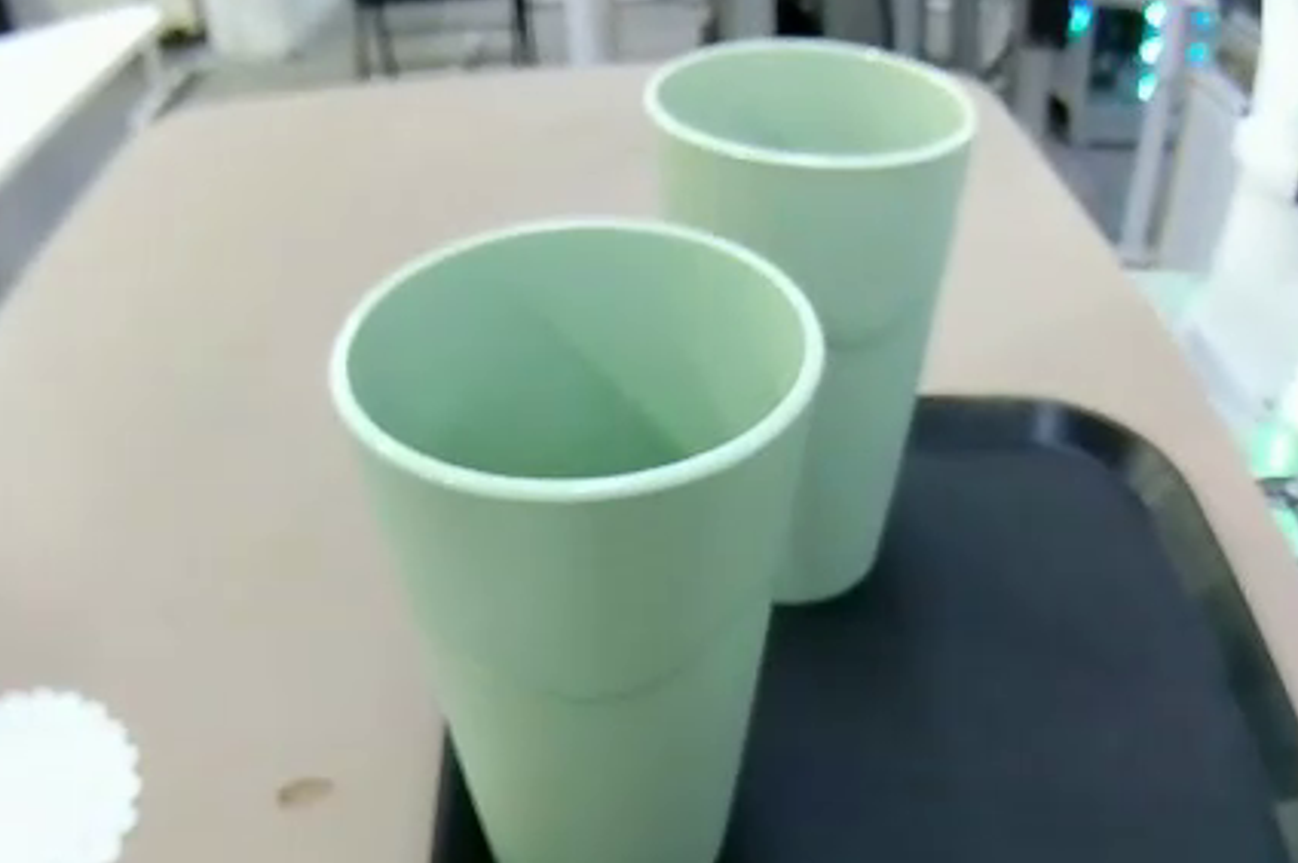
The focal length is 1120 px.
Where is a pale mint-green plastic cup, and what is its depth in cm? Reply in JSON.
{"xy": [573, 399], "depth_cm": 24.1}
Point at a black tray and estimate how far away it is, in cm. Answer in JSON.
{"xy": [1039, 732], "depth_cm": 31.2}
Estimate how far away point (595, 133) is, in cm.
63.2
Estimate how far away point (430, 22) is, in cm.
329.6
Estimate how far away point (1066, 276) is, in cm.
48.3
